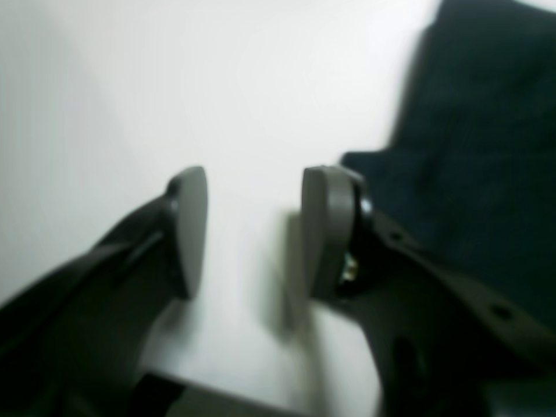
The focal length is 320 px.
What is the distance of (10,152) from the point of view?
16.2 cm

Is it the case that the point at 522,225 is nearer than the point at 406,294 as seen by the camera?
No

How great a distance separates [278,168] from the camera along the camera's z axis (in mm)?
145

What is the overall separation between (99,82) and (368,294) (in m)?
0.157

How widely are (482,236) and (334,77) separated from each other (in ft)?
0.294

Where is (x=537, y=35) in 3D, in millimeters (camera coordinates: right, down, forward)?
(97, -65, 123)

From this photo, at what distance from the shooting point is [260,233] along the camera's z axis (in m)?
0.148

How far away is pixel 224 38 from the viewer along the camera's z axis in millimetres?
145

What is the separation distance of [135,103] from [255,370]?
142 mm

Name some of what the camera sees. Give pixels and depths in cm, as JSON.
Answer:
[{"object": "shirt", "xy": [510, 145], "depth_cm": 13.0}]

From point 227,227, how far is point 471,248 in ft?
0.343

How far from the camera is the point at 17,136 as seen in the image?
0.527 feet

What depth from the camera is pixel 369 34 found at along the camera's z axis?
0.452 ft

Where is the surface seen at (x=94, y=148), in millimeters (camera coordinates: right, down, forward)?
(-93, -30, 155)

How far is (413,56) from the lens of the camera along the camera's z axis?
0.447ft

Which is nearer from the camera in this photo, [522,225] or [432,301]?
[432,301]

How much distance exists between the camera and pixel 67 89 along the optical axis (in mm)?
155

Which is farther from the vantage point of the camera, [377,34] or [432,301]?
[377,34]
